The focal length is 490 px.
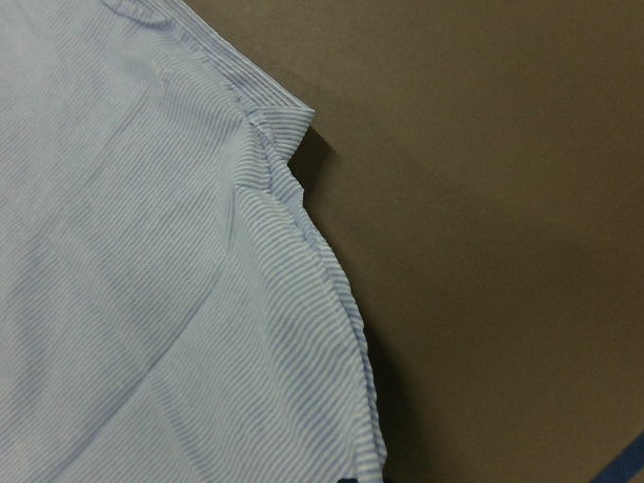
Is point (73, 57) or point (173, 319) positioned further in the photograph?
point (73, 57)

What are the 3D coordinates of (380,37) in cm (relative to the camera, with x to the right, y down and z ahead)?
(3.1, -10.8, 25.7)

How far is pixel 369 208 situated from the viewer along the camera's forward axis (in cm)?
24.4

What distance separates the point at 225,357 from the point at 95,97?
173 mm

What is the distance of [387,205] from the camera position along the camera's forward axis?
0.796 ft

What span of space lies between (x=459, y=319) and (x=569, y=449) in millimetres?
72

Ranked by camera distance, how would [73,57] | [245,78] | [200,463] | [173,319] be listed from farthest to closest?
[73,57] > [245,78] > [173,319] > [200,463]

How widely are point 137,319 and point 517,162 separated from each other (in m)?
0.204

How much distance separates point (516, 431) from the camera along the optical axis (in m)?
0.215

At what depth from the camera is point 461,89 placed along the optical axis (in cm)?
24.4

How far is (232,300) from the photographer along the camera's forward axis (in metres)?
0.231

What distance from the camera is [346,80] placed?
257 millimetres

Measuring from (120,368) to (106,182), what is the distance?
0.102 m

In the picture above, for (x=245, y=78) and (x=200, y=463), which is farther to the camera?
(x=245, y=78)

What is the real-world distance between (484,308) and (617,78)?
0.414 feet

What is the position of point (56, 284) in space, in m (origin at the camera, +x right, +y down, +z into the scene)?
(-0.144, 0.023, 0.265)

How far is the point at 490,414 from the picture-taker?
0.718ft

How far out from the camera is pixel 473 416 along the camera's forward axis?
22.0 cm

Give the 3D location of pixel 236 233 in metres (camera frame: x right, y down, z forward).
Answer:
(-0.041, -0.004, 0.234)

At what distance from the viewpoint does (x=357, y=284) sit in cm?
23.9

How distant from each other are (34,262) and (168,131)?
0.105 metres

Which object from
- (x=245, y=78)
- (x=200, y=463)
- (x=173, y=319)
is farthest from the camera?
(x=245, y=78)
